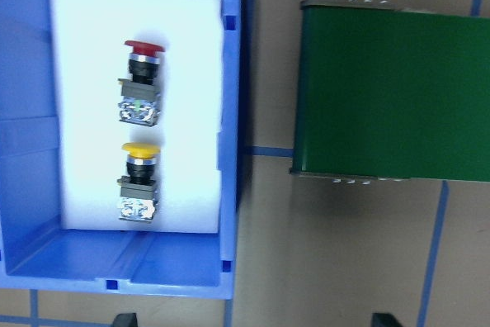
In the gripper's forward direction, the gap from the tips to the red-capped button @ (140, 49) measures twenty-three centimetres.
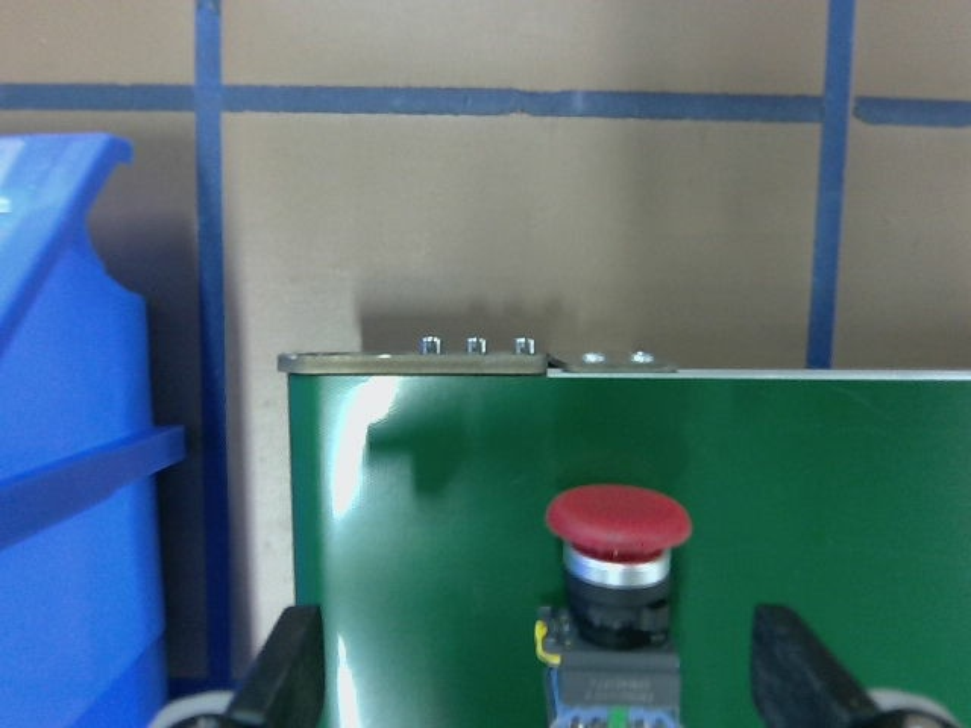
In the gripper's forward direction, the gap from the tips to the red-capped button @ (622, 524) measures five centimetres.
